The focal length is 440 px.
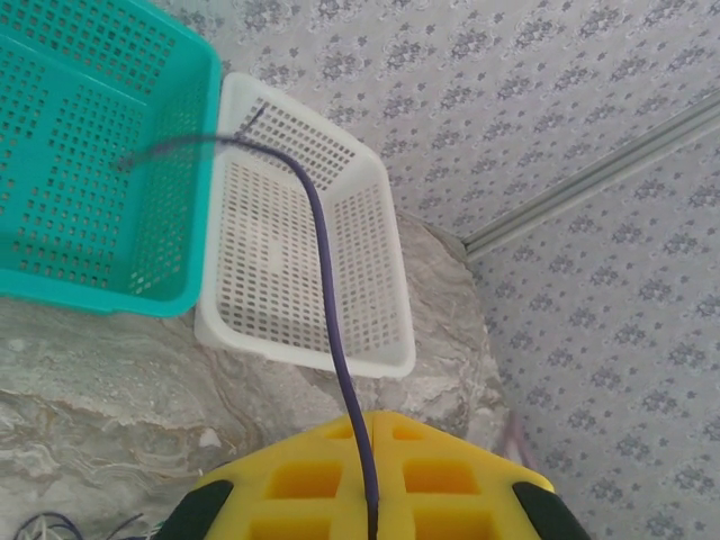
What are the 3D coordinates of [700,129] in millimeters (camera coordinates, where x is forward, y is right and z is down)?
(748, 574, -241)

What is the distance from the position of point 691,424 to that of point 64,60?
3.185ft

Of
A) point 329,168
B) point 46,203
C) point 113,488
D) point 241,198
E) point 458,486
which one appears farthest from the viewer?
point 329,168

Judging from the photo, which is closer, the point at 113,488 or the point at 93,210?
the point at 113,488

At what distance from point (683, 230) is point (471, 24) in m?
0.506

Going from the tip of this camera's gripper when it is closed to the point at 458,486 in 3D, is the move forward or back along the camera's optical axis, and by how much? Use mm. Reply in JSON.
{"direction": "back", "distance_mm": 21}

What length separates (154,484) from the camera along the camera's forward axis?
371 mm

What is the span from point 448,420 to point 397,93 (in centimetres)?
49.3

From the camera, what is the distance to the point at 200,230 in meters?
0.386

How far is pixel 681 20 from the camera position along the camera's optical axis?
1.944 feet

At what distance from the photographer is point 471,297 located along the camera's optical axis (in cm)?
90.2

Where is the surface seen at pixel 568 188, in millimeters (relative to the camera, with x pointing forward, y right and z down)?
(879, 407, -165)

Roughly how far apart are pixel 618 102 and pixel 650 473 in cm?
59.7

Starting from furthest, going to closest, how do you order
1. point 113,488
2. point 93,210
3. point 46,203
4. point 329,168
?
1. point 329,168
2. point 93,210
3. point 46,203
4. point 113,488

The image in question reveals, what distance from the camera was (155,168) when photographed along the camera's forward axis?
478mm

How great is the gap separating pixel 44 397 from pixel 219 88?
346mm

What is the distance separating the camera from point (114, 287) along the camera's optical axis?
0.416 meters

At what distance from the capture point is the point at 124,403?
0.382 meters

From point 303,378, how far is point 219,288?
0.144 metres

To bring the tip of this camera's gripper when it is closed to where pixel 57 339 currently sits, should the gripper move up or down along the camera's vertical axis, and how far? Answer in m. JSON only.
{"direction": "down", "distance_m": 0.023}

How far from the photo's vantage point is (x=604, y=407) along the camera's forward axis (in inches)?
30.10

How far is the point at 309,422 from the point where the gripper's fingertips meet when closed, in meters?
0.439

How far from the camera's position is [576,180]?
86.7 cm

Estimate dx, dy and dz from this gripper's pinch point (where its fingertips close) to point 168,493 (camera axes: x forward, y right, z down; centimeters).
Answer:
(28.2, -17.1, 15.6)

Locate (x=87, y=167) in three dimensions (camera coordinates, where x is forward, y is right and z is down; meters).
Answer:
(0.449, -0.286, -0.106)

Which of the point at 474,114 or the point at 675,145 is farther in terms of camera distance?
the point at 675,145

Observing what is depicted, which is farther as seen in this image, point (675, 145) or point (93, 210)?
point (675, 145)
